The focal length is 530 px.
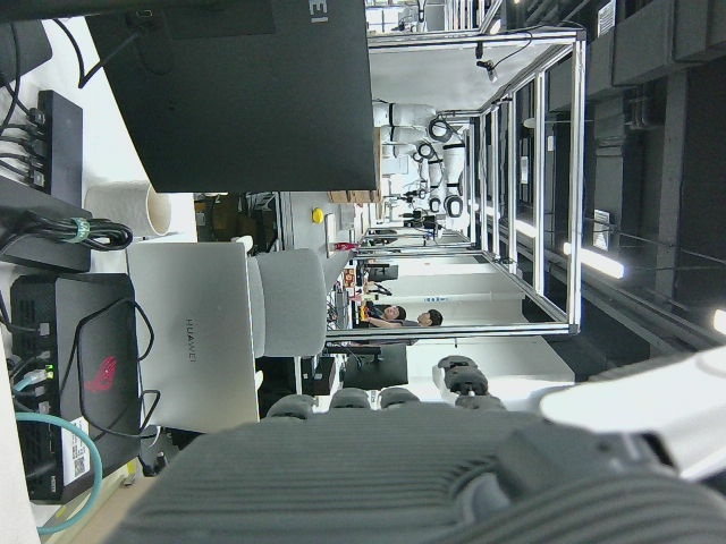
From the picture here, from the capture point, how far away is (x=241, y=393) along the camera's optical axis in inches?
32.53

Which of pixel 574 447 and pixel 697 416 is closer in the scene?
pixel 574 447

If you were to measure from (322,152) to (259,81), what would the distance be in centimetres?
12.3

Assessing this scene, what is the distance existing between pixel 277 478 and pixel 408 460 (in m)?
0.023

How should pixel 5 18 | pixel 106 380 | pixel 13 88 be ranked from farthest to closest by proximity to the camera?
pixel 106 380
pixel 13 88
pixel 5 18

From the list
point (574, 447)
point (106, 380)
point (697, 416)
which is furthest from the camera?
point (106, 380)

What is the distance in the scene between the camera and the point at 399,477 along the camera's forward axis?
0.287ft

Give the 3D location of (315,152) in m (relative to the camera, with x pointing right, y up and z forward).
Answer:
(-0.066, 0.167, 0.711)

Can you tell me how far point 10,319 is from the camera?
0.605 metres

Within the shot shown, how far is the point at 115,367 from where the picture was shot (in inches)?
28.80

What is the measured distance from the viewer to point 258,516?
0.084 m

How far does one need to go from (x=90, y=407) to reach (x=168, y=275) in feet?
0.715

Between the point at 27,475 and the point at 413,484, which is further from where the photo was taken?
the point at 27,475

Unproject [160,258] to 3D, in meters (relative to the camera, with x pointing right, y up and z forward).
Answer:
(-0.310, 0.026, 0.800)

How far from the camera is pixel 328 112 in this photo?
66.7cm

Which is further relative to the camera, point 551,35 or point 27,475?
point 551,35

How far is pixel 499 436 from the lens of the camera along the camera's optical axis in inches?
3.83

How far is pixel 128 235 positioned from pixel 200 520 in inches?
25.64

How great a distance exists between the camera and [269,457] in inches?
3.84

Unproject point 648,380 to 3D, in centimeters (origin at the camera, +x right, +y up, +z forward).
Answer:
(6.4, -2.3, 11.8)

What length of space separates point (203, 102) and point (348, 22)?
8.26 inches

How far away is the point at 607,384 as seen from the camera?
0.380 feet
